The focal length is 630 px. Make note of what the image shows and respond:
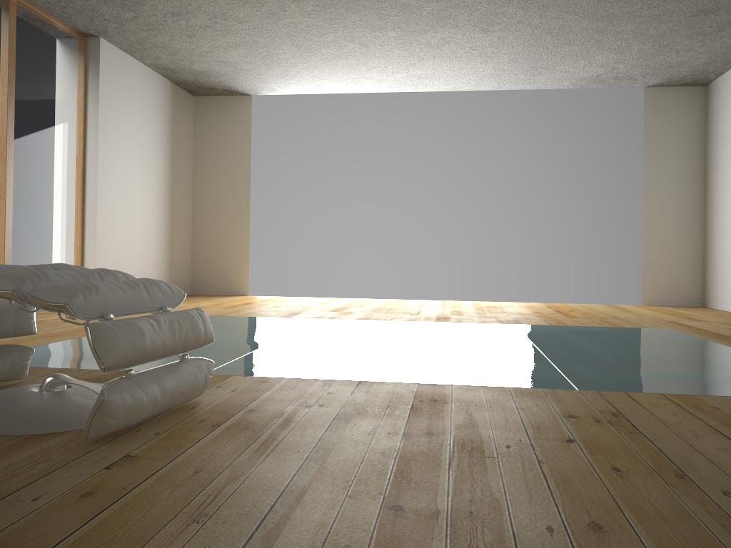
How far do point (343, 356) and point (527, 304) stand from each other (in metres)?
4.36

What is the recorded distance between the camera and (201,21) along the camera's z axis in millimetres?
5335

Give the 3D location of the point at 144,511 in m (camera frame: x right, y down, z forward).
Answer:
(-0.40, 0.47, 1.16)

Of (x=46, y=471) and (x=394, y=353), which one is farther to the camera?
(x=394, y=353)

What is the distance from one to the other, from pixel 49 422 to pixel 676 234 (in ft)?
22.6

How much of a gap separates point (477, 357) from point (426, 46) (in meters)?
3.71

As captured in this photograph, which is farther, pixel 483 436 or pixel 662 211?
pixel 662 211

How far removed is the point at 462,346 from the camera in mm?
3449

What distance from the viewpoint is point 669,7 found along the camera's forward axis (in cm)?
489

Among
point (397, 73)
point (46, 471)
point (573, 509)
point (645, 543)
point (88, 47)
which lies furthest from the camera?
point (397, 73)

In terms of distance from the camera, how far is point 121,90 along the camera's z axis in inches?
240

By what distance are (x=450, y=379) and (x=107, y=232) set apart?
4434 mm

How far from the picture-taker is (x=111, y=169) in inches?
234

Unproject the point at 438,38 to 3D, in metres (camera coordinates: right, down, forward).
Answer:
(0.65, -1.93, 5.64)

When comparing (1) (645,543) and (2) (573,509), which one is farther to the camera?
(2) (573,509)

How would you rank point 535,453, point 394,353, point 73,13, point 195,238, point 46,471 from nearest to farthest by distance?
point 46,471 < point 535,453 < point 394,353 < point 73,13 < point 195,238

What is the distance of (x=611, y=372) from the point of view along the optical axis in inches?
107

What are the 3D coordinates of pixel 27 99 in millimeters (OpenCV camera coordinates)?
(-2669, -1228, 4997)

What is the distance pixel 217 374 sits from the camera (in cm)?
252

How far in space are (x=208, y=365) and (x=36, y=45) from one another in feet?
14.0

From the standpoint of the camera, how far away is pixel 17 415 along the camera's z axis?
5.52ft

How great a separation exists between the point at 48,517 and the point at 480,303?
6.11 metres

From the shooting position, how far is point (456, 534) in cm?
108
